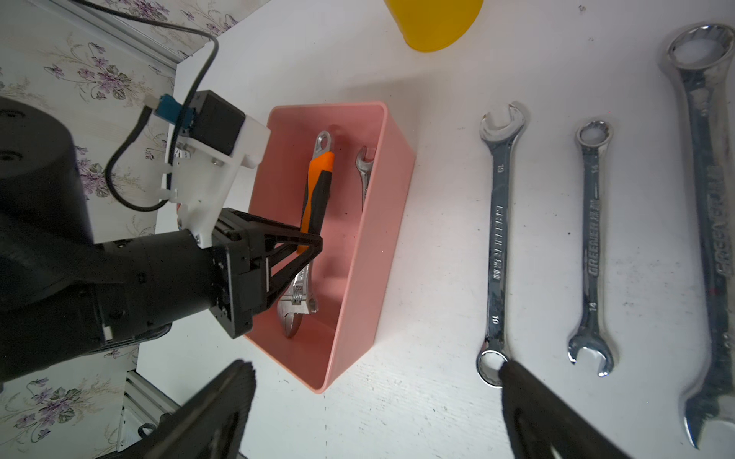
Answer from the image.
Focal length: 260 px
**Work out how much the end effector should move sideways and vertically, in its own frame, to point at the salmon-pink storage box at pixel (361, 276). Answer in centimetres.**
0.7 cm to the left, then 4.9 cm down.

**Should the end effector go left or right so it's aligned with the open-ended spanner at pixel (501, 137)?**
Right.

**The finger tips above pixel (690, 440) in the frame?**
Yes.

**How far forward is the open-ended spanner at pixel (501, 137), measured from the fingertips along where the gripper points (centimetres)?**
18.4 cm.

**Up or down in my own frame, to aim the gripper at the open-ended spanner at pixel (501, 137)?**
Up.

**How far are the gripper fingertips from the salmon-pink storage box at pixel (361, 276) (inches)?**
5.2 in.

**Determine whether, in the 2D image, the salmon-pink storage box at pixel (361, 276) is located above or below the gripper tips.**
Above.

